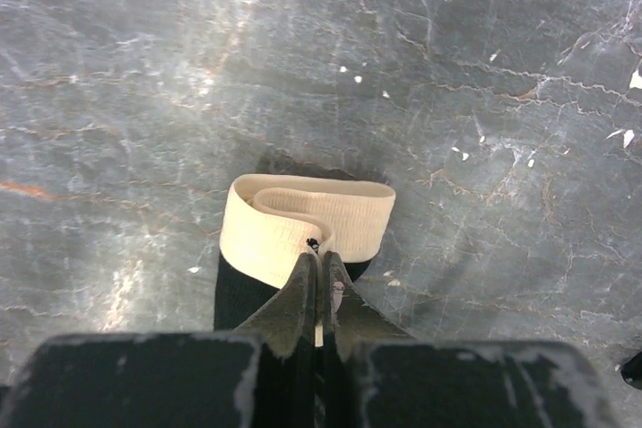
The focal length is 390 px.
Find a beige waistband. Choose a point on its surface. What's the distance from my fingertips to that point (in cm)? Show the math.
Where the fingertips would meet: at (320, 262), depth ≈ 14.9 cm
Beige waistband: at (286, 208), depth ≈ 17.0 cm
Ahead = object depth − fingertip depth = 17.0 − 14.9 = 2.1 cm
Right of the fingertips ≈ -1.5 cm
Down from the fingertips ≈ -2.1 cm
Straight-line distance = √(ahead² + right² + down²) = √(2.1² + (-1.5)² + (-2.1)²) = 3.3 cm
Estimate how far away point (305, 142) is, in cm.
17.6
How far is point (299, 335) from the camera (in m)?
0.075
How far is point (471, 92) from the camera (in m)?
0.164
